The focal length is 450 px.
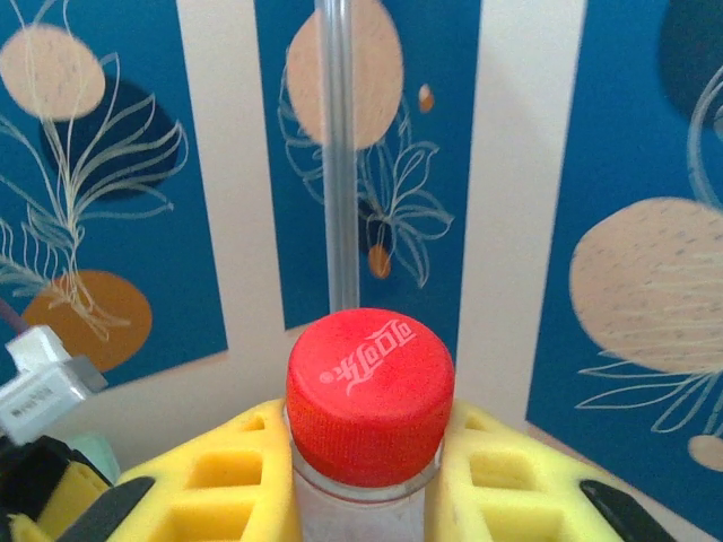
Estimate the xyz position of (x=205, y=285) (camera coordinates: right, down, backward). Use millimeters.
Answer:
(-245, 22, -704)

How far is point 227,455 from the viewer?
0.071 meters

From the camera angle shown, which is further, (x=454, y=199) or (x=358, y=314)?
(x=454, y=199)

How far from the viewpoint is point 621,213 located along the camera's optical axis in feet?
1.395

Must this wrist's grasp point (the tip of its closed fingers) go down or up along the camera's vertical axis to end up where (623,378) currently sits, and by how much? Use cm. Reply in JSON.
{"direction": "down", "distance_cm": 7.9}

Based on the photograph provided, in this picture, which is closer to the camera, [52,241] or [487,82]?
[487,82]

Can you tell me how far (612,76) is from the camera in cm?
40.3

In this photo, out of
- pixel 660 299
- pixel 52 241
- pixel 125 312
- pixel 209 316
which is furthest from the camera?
pixel 209 316

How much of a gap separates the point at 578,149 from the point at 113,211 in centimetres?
57.8

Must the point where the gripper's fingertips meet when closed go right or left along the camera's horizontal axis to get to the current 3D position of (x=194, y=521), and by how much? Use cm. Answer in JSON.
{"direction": "left", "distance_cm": 2.4}

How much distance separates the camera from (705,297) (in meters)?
0.384

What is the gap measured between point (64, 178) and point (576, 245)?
2.023 ft

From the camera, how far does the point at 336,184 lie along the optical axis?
77.2cm

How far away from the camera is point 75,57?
20.89 inches

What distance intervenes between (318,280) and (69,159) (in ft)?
1.409

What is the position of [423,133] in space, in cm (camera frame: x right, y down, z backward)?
(8.9, -19.1, -61.8)

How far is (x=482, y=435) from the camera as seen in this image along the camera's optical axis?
77mm

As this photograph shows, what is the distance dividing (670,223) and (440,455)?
42.1cm

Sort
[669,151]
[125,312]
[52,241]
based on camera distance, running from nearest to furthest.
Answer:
[669,151]
[52,241]
[125,312]

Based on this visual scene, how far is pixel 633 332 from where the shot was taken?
17.38 inches

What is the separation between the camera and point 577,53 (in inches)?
16.69

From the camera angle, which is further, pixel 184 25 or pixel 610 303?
pixel 184 25

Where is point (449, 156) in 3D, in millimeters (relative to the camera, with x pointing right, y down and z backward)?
(119, -152, -588)

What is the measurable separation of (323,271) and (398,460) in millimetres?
767

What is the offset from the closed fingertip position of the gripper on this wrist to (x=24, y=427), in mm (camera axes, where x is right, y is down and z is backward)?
(-167, 44, -124)

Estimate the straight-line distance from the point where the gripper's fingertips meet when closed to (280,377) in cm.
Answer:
78.2

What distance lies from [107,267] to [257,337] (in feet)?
0.891
